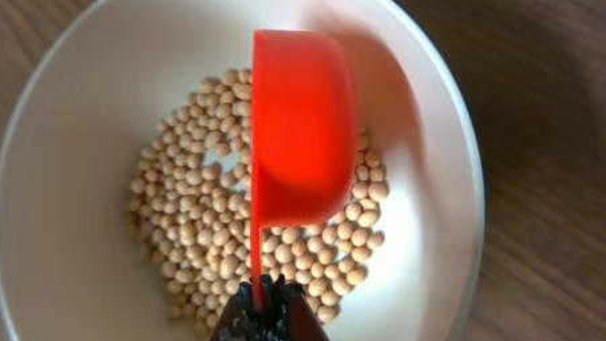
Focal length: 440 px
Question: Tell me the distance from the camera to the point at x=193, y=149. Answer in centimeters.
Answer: Maybe 19.9 cm.

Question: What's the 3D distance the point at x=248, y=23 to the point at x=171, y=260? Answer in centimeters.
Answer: I'd say 10.8 cm.

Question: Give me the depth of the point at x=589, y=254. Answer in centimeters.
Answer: Estimated at 19.8 cm.

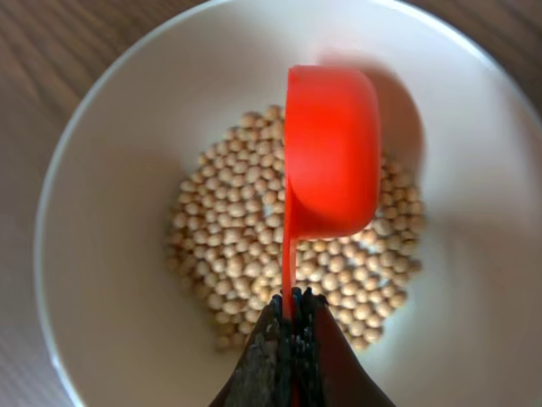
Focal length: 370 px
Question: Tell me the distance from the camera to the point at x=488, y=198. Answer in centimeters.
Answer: Maybe 12.4 cm.

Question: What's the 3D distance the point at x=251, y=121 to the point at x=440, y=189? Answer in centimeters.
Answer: I'd say 9.0 cm.

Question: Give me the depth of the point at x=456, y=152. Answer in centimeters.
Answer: Estimated at 13.1 cm.

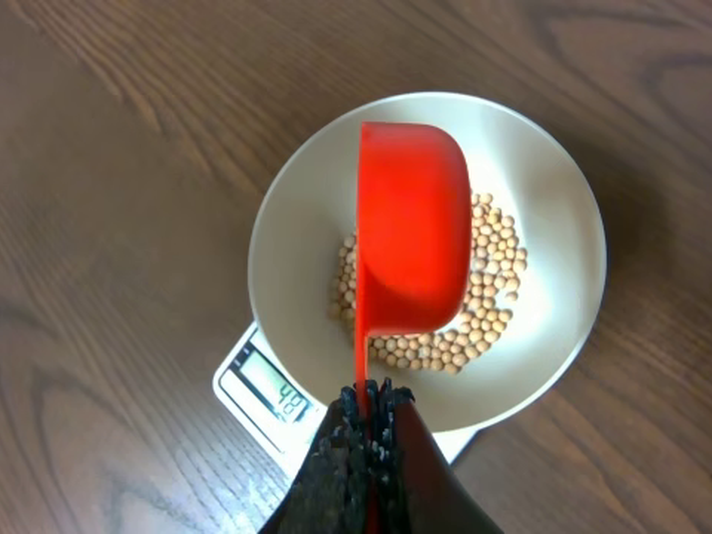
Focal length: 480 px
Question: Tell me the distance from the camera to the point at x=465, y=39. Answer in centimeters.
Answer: Maybe 36.6 cm.

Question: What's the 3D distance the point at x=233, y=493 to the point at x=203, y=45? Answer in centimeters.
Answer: I'd say 37.2 cm.

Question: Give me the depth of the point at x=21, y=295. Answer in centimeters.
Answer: Estimated at 41.1 cm.

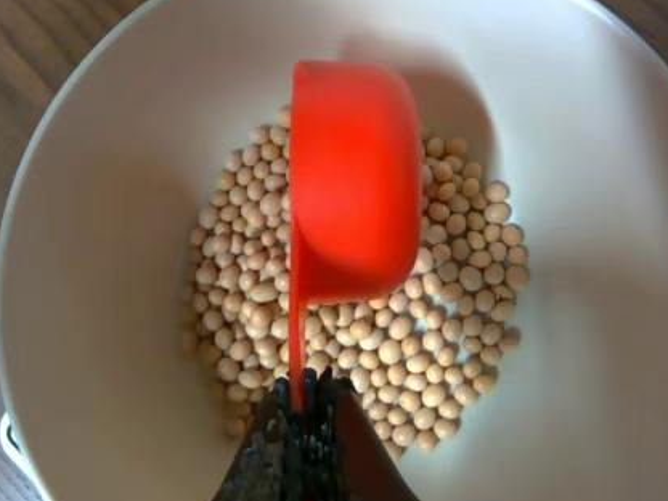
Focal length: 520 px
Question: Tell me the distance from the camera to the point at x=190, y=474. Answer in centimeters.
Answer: Maybe 14.9 cm.

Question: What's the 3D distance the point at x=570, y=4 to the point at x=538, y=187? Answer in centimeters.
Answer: I'd say 5.6 cm.

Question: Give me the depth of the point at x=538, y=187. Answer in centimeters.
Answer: Estimated at 16.0 cm.

